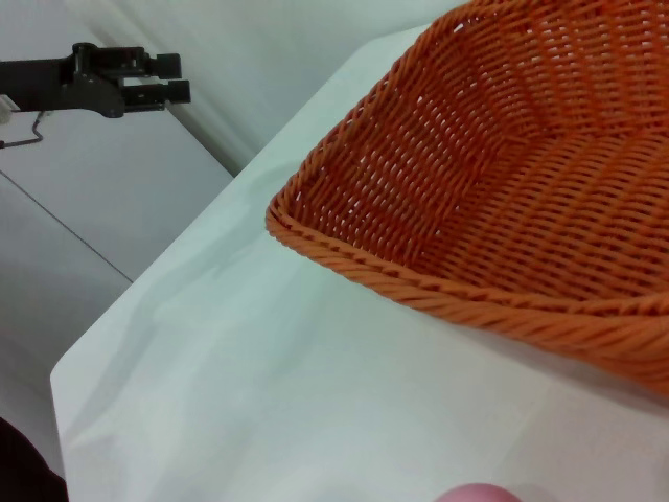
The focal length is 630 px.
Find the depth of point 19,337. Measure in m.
About 1.581 m.
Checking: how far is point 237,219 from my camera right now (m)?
Somewhere near 0.703 m.
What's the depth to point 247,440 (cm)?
It's about 39.4 cm away.
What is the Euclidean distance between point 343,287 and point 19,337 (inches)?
That's roughly 55.1 in.
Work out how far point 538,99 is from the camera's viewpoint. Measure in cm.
Roughly 38.0 cm from the viewpoint.
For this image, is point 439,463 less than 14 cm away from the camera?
no
